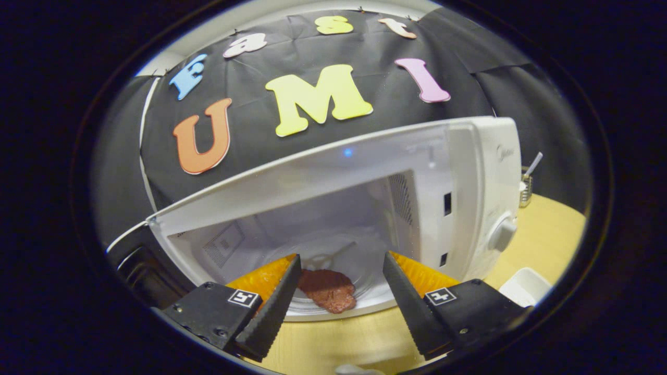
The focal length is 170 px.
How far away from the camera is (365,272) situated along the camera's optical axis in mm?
237

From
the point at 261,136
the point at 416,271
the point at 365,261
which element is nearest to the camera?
the point at 416,271

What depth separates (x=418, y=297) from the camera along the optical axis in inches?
2.55

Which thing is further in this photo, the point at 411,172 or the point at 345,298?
the point at 345,298

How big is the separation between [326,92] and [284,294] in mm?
664

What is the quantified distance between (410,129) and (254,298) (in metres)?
0.154

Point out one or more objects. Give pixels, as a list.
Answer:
- glass turntable (365,297)
- control knob (503,234)

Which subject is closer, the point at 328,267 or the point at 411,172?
the point at 411,172

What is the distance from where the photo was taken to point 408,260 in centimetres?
11.6

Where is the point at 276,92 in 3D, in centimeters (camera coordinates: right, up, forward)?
(-22.7, 42.9, 49.5)

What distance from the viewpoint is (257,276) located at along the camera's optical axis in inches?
3.71

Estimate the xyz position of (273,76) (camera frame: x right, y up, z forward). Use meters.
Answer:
(-0.253, 0.529, 0.475)

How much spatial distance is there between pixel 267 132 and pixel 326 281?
0.545 metres

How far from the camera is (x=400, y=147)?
0.105 metres

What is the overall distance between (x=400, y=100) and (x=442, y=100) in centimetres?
22.9

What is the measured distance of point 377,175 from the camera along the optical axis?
11.1cm

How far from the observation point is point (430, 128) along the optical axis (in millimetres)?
101

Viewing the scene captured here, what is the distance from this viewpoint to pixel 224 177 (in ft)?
1.711
